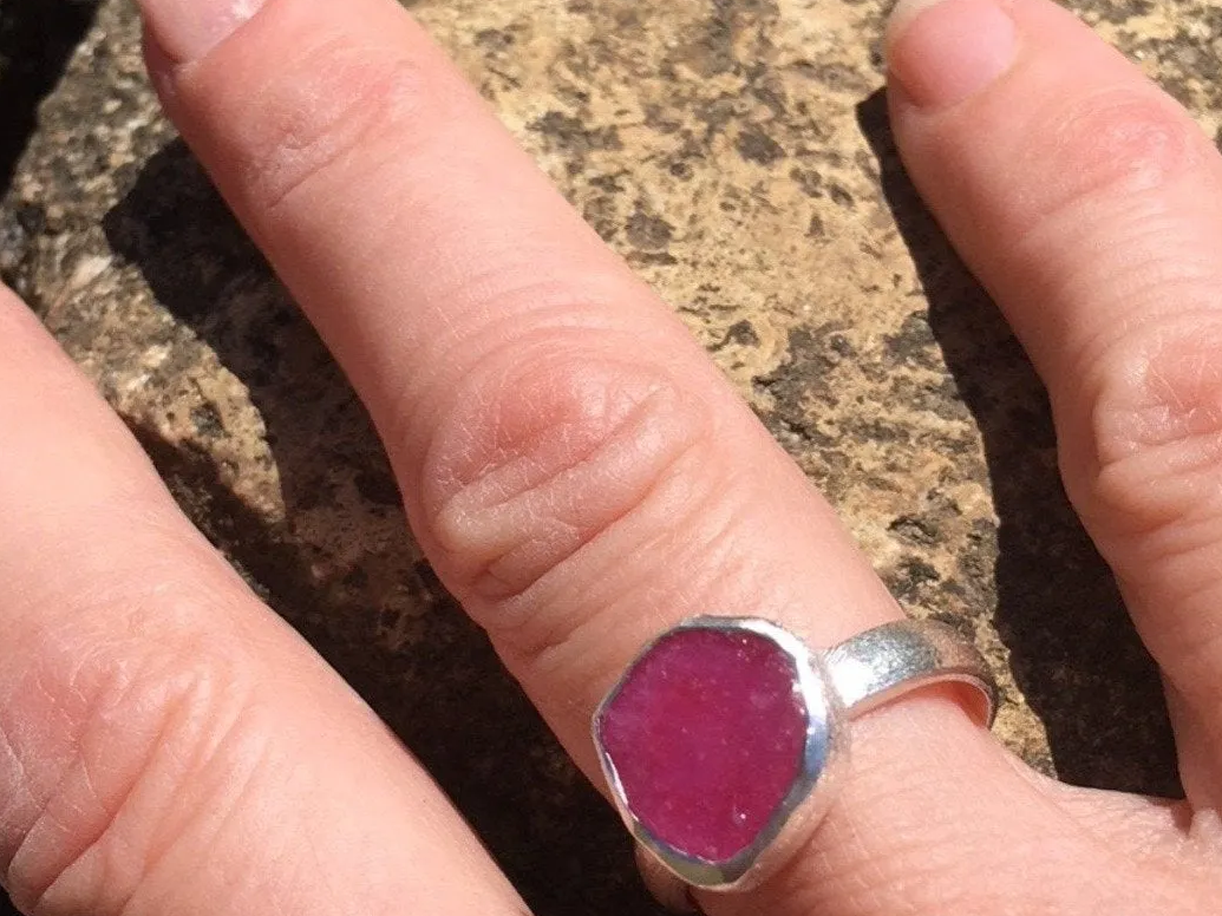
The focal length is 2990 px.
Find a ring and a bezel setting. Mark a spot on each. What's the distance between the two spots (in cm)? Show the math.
Ring: at (751, 737), depth ≈ 16.4 cm
Bezel setting: at (794, 797), depth ≈ 16.4 cm
Gap across the image ≈ 0.4 cm
Depth gap = 16.4 − 16.4 = 0.0 cm
Distance = √(gap across the image² + depth gap²) = √(0.4² + 0.0²) = 0.4 cm
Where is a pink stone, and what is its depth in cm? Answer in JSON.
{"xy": [707, 739], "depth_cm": 16.5}
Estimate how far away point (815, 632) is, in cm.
16.9
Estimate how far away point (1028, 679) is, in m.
0.18
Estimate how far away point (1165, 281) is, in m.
0.17
